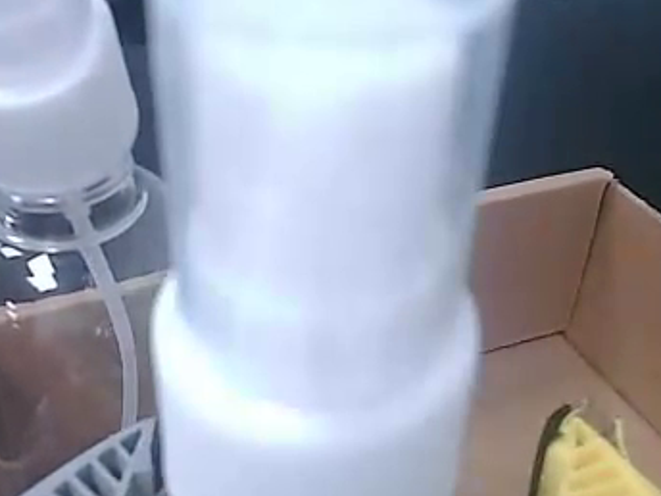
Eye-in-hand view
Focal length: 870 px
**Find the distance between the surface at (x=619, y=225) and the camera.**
Roughly 8.9 inches

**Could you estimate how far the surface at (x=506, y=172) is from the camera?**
Roughly 13.9 inches

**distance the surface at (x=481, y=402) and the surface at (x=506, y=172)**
Roughly 5.2 inches

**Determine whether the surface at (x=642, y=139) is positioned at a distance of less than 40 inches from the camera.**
Yes

